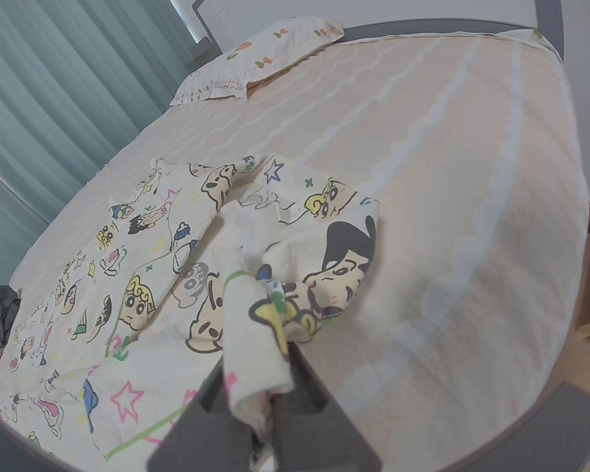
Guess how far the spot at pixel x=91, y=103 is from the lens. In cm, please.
82.1cm or so.

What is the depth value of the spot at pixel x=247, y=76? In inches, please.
Its depth is about 15.5in.

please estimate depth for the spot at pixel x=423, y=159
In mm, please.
The depth is 149mm.

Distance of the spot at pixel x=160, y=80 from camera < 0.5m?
No

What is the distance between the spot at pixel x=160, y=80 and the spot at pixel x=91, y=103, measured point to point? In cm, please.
49.1cm

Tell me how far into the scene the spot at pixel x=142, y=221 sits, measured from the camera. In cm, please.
I'd say 23.1cm.

